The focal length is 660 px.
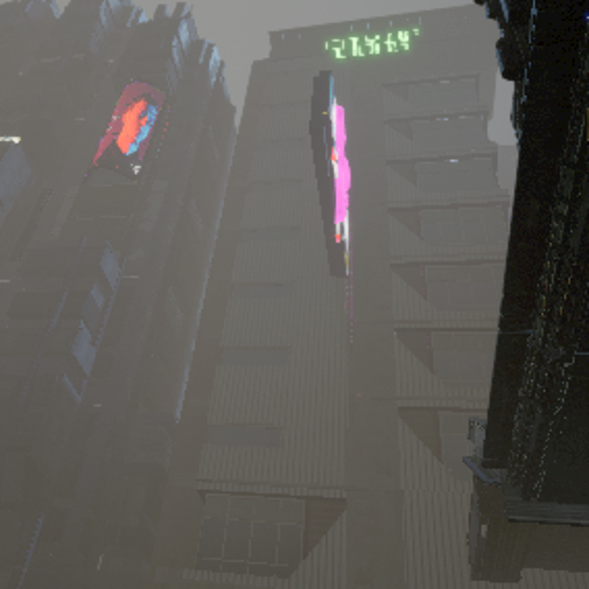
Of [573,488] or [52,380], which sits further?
[52,380]

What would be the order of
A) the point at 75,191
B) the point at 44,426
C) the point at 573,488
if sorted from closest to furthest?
the point at 573,488, the point at 44,426, the point at 75,191

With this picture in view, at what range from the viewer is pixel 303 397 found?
1747 inches

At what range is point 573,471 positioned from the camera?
1550 cm

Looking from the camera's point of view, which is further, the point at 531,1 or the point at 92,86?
the point at 92,86

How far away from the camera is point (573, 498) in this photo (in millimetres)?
16458

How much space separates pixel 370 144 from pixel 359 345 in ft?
72.0

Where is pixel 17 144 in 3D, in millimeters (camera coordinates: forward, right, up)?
(60076, -26849, 14592)

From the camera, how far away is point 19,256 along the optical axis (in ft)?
187

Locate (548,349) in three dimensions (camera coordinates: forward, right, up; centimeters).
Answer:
(1272, 440, -90)

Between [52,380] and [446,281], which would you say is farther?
[446,281]

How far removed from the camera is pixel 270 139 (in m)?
62.8

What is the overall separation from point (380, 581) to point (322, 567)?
9.95 ft

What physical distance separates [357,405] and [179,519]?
13.5m

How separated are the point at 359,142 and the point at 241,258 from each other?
54.7ft

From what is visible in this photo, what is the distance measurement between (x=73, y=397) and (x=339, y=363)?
59.7 ft

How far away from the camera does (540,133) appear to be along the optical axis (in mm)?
9724

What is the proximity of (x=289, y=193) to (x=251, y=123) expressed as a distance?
16419mm

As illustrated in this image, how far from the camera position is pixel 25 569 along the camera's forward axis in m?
38.6

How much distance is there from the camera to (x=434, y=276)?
1981 inches

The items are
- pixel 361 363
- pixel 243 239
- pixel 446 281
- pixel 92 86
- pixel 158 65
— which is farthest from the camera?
pixel 92 86

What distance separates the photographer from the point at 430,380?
4418cm

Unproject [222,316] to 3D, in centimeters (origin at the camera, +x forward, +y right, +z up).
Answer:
(5343, -600, -159)
